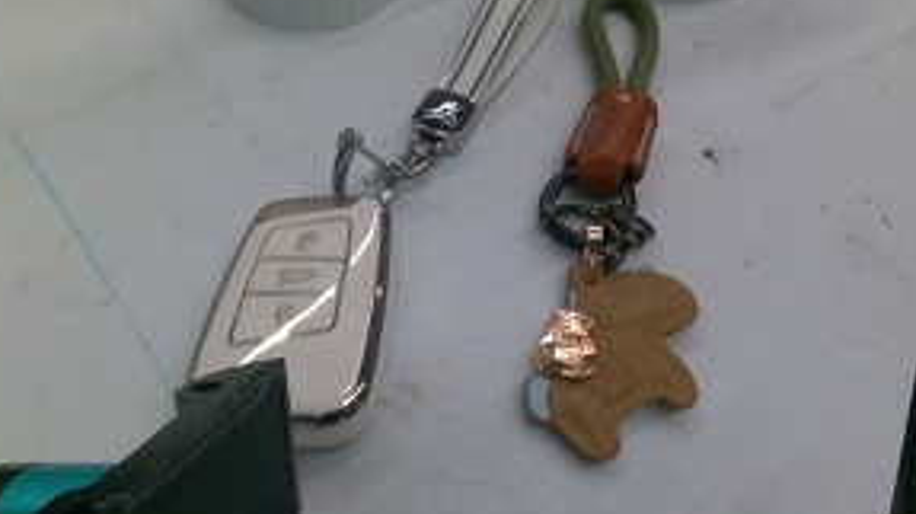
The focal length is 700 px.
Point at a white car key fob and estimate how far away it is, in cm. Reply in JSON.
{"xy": [298, 311], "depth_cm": 15.6}
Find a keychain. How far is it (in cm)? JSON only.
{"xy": [608, 365], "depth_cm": 17.2}
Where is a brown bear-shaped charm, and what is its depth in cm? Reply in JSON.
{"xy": [636, 301], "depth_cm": 18.2}
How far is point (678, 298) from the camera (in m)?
0.185
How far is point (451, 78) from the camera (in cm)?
21.3
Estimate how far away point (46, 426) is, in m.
0.151
